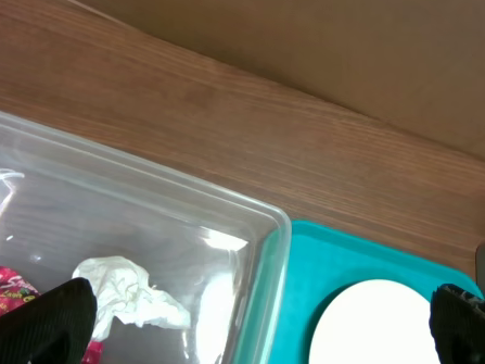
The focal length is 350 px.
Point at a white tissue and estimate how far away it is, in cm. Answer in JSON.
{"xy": [141, 304], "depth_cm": 31.9}
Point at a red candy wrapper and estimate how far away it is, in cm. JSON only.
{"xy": [4, 291], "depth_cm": 30.4}
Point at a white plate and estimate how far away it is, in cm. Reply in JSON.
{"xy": [373, 326], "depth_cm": 41.2}
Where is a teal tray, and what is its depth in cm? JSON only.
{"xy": [336, 260], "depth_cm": 43.1}
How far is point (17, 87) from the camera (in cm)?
40.8
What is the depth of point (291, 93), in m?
0.511
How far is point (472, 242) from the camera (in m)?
0.501
